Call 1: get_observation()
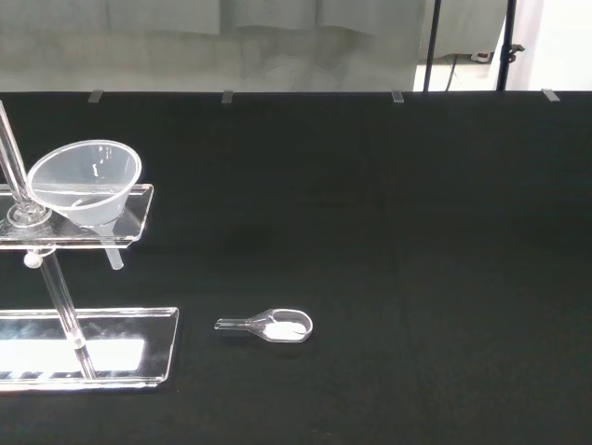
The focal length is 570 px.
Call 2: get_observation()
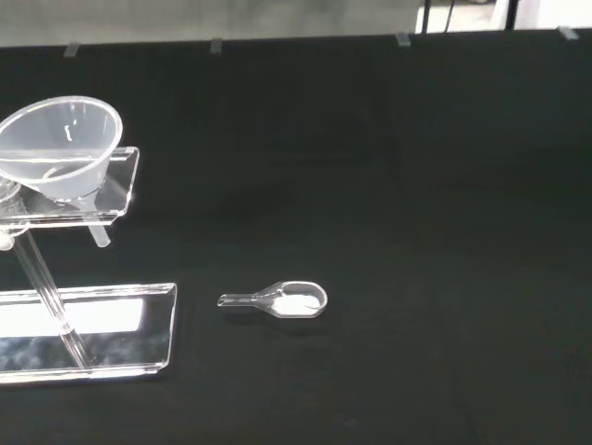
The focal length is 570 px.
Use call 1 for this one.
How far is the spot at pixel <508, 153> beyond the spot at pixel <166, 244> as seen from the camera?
17.9 cm

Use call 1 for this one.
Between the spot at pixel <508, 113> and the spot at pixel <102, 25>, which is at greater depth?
The spot at pixel <102, 25>

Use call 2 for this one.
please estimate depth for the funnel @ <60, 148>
42.3 cm

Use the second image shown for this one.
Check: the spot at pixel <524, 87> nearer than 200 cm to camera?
Yes

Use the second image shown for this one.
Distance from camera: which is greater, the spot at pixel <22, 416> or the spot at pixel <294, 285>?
The spot at pixel <294, 285>

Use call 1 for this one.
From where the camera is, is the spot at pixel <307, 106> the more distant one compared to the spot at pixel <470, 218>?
Yes

